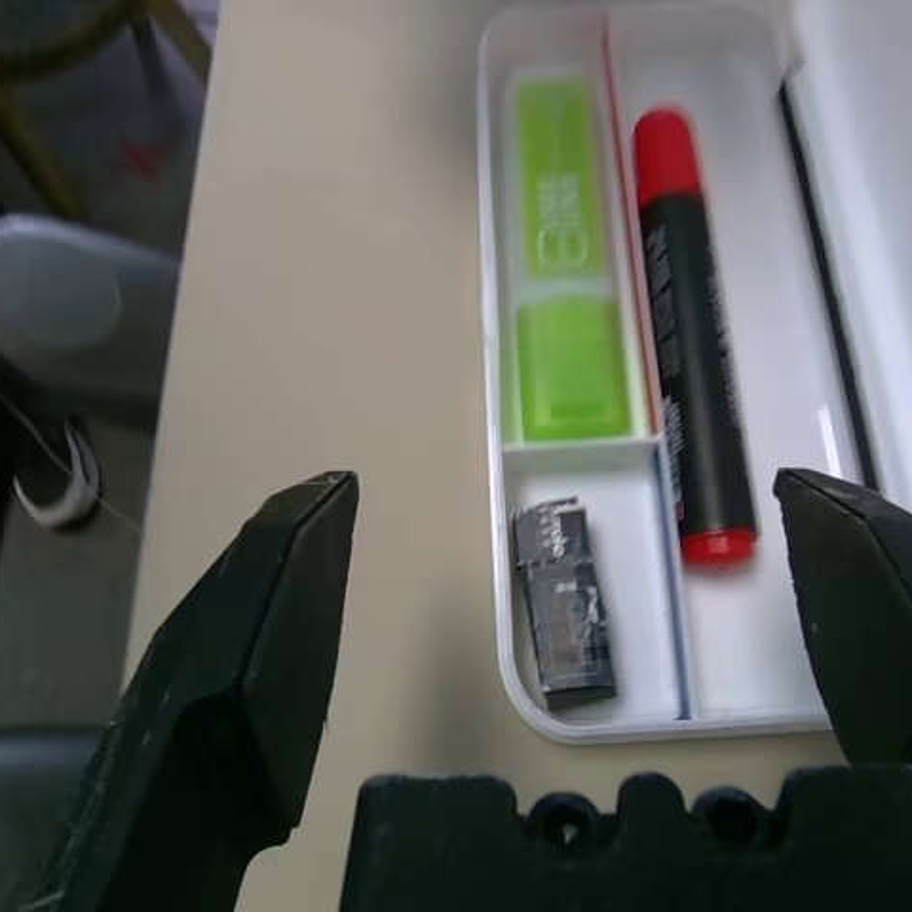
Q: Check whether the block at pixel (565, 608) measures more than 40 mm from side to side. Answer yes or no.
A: No.
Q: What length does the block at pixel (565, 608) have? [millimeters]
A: 40 mm.
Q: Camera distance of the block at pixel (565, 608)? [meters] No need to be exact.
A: 0.15 m.
